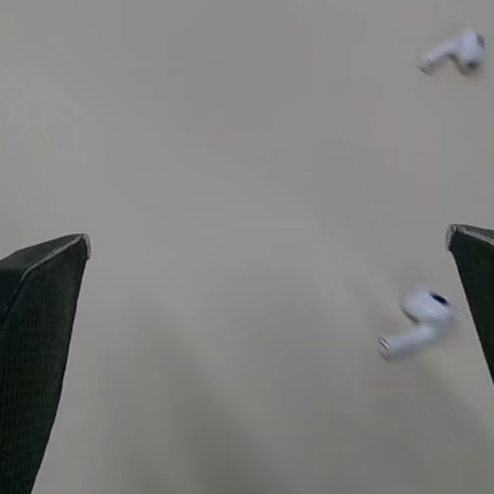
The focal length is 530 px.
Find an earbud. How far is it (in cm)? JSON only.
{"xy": [466, 48], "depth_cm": 23.9}
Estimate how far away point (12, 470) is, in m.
0.067
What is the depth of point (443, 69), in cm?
23.5
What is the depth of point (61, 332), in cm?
8.8
